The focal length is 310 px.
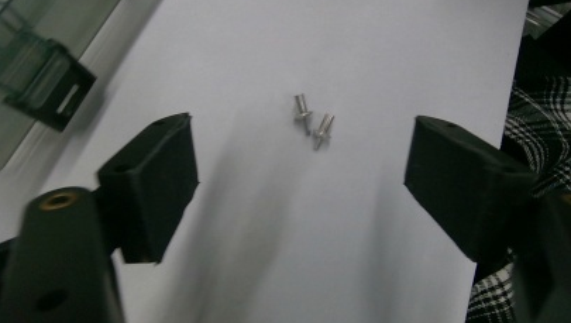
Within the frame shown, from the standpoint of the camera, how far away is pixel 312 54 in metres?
0.16

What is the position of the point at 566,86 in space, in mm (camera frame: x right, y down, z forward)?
(212, -56, 230)

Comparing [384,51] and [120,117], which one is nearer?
[120,117]

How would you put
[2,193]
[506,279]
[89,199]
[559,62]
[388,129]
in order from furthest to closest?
[559,62] > [506,279] > [388,129] > [2,193] > [89,199]

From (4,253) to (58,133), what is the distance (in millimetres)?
81

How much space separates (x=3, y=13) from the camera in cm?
9.2

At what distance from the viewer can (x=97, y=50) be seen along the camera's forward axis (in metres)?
0.14

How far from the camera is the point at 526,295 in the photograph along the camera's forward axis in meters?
0.07

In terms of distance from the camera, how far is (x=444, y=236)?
0.15 meters

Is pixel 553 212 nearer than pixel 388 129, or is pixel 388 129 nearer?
pixel 553 212

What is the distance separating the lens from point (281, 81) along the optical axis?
5.95 inches

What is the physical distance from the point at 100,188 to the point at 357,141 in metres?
0.11

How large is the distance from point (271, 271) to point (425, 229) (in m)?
0.08

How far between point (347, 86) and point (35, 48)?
128mm

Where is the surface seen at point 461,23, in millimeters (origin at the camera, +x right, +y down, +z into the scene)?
(106, -83, 183)

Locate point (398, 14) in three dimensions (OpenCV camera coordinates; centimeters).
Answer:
(6.5, -8.4, 17.5)

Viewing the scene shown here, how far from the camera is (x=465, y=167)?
0.276 feet

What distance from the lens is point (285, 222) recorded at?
0.446ft

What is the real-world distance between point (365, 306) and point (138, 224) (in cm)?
10.7

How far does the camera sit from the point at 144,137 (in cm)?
8.4

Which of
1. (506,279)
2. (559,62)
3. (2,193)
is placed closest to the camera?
(2,193)

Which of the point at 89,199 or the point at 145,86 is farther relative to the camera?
the point at 145,86

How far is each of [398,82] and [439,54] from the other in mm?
35
